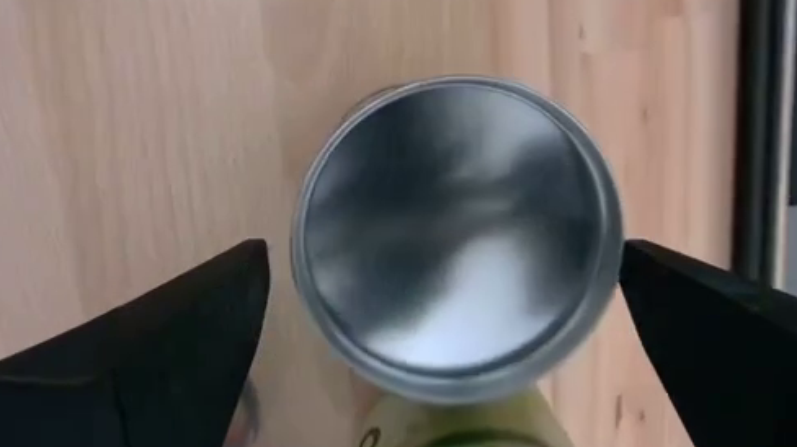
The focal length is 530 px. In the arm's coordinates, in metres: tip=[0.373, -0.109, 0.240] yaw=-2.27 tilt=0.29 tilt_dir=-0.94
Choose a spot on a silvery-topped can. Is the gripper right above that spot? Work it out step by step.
Silvery-topped can: at (453, 224)
Spot straight below the gripper: (448, 247)
Gap right in the picture ≈ 0.001 m
Gap up in the picture ≈ 0.005 m
Picture right, in the arm's axes = (cos(yaw), sin(yaw)) = (cos(-2.27), sin(-2.27)) = (-0.644, -0.765)
Picture up, in the arm's axes = (-sin(yaw), cos(yaw)) = (0.765, -0.644)
Move = gap right · picture right + gap up · picture up = 0.001 · (-0.644, -0.765) + 0.005 · (0.765, -0.644) = (0.003, -0.004) m
New position = tip + move = (0.373, -0.109) + (0.003, -0.004) = (0.376, -0.113) m
Distance to move = √(0.003² + (-0.004)²) = 0.005 m
Lined up (within 0.02 m)? 0.005 < 0.02, so yes
